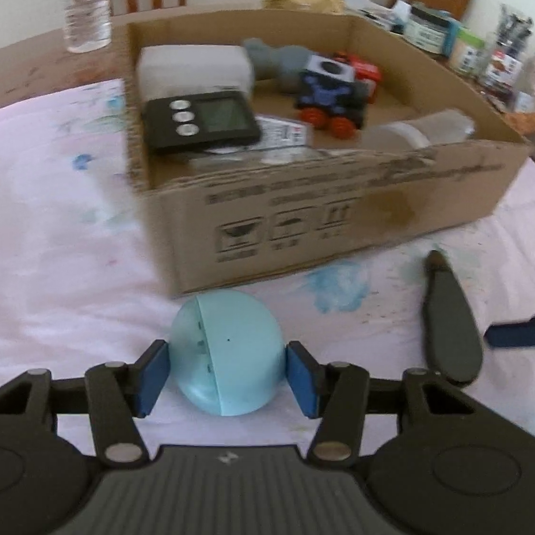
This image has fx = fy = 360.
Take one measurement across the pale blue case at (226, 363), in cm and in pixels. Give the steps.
Real span ~ 5.4 cm
Edge pixels: (226, 289), (226, 416)
Apparent span = 416 - 289 = 127 px
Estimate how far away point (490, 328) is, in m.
0.17
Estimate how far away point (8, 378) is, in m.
0.15
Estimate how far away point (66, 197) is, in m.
0.22
